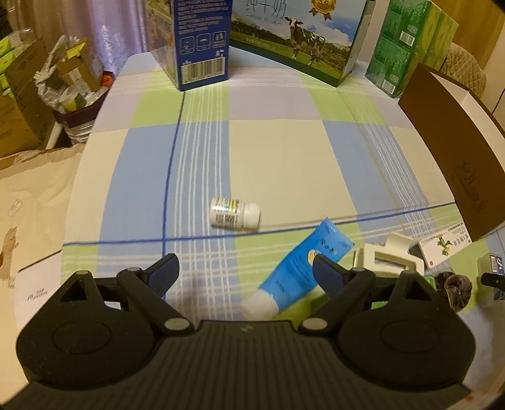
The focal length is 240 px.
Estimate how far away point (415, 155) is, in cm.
33.8
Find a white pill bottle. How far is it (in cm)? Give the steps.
Location: (234, 214)
Edges: (209, 210), (259, 217)
Size in pixels = sqrt((259 - 209)^2 + (217 - 210)^2) = 50 px
Actual size ≈ 4.8 cm
Distance = focal length * actual size / size in pixels = 240 * 4.8 / 50 = 23.0 cm
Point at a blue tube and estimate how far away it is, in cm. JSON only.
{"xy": [292, 279], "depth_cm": 20.2}
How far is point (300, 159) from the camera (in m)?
0.30
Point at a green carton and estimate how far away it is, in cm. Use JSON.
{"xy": [402, 46], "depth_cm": 33.3}
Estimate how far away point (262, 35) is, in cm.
41.1
